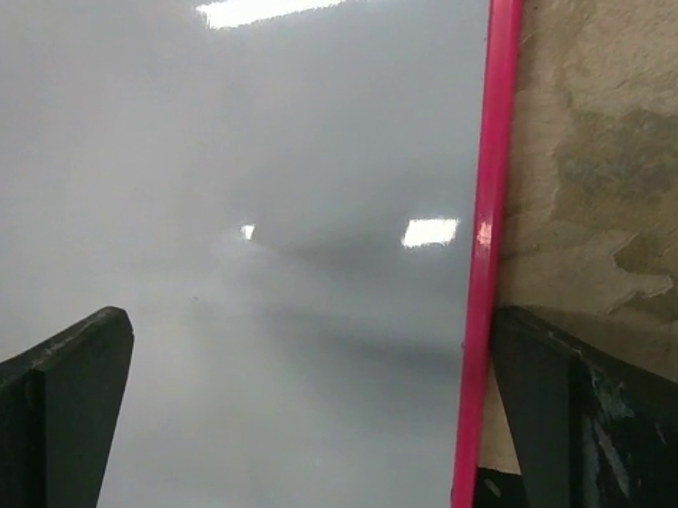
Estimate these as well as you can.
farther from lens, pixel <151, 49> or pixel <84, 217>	Pixel <84, 217>.
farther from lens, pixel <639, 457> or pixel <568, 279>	Pixel <568, 279>.
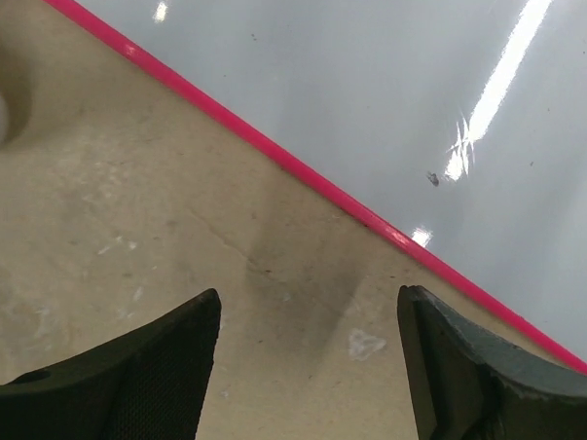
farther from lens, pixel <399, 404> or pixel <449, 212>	Pixel <399, 404>.
